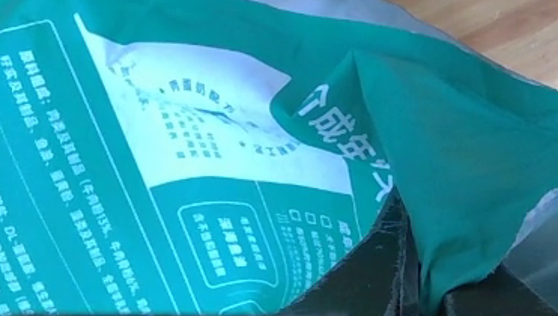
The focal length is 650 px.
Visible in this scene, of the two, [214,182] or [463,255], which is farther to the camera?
[214,182]

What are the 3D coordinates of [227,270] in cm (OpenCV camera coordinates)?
(-1.4, 3.2, 19.9)

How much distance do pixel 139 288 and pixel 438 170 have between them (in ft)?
0.40

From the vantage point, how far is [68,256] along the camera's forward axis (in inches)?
8.51

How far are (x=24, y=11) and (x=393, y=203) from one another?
15.2cm

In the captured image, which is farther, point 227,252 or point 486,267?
point 227,252

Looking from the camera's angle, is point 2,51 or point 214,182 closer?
point 214,182

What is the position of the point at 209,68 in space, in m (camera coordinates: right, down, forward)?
(-0.018, -0.025, 0.191)

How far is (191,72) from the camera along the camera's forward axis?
0.634 feet

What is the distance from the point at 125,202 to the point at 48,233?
27 mm

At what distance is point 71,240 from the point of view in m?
0.22

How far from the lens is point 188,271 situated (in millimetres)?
203

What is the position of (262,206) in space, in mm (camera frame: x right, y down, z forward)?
(-4, 14, 191)

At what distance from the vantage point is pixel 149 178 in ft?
0.67

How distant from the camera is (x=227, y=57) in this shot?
189 millimetres

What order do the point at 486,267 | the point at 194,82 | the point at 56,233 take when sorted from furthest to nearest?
the point at 56,233, the point at 194,82, the point at 486,267

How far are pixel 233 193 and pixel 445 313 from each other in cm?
12.2

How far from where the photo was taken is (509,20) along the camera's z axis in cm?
33.5

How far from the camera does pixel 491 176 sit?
0.367 ft

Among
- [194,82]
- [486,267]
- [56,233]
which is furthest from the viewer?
[56,233]

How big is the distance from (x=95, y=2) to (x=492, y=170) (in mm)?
147

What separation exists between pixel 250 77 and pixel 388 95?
59 millimetres

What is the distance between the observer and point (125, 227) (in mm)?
209
